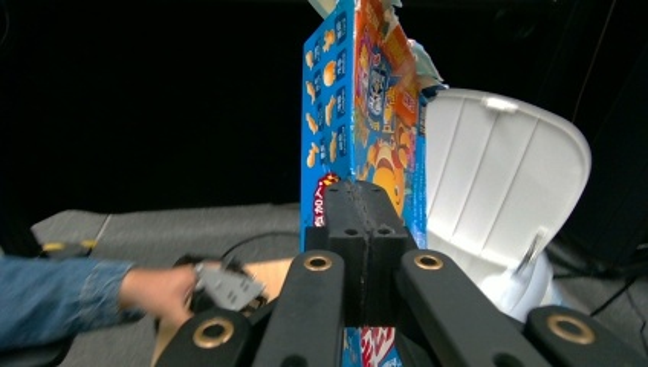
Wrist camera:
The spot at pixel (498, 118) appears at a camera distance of 29.9 centimetres.
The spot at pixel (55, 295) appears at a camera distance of 40.7 centimetres.
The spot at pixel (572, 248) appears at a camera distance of 159.5 centimetres.
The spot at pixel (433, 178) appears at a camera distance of 35.9 centimetres.
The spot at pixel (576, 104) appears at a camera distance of 135.1 centimetres.
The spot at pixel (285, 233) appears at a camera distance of 163.2 centimetres.
